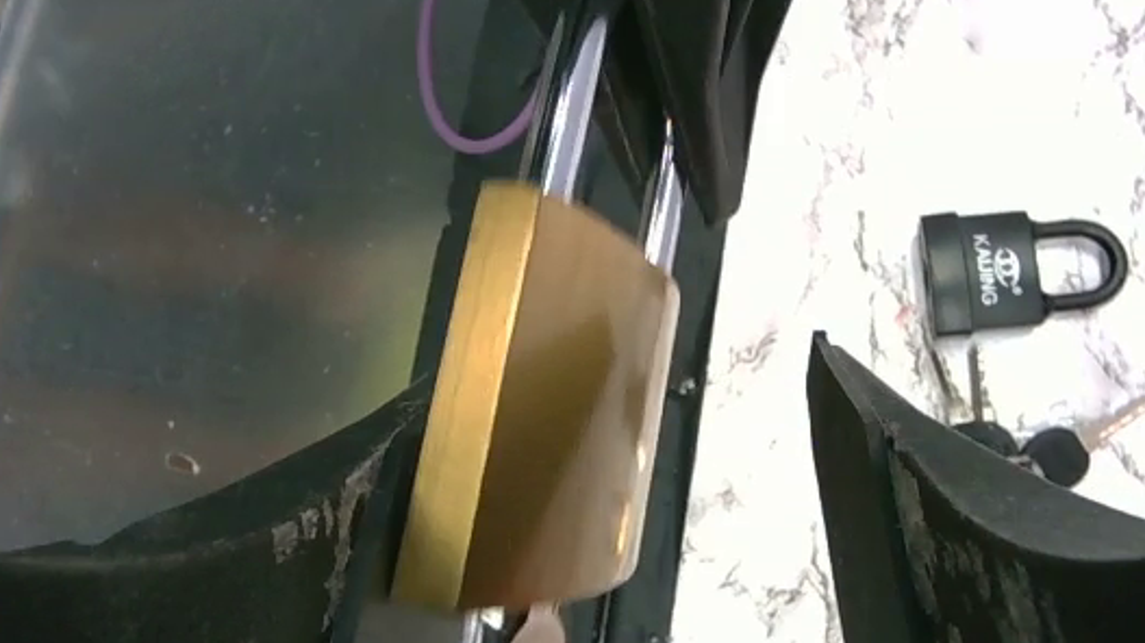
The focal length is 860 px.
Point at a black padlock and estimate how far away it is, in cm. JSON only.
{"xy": [980, 276], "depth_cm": 37.6}
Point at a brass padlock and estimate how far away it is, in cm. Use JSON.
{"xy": [533, 476], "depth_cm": 10.4}
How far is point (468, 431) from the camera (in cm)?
9.7
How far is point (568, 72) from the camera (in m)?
0.12
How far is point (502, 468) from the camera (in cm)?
9.8
